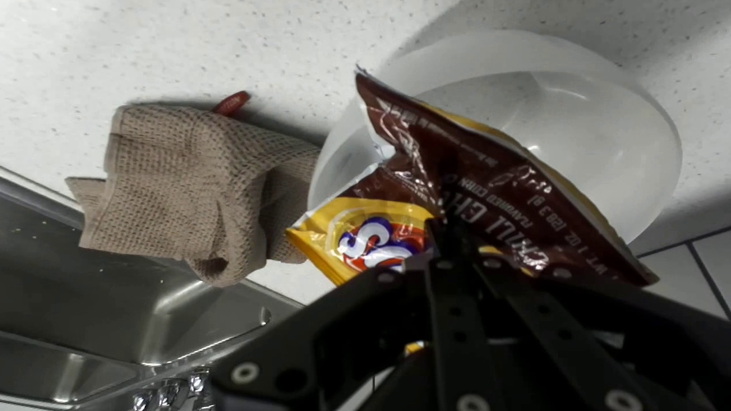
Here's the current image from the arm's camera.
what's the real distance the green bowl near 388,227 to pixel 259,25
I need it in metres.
green bowl not found
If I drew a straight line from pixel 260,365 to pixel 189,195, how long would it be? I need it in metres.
0.237m
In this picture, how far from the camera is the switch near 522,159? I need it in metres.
no switch visible
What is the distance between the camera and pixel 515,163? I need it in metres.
0.146m
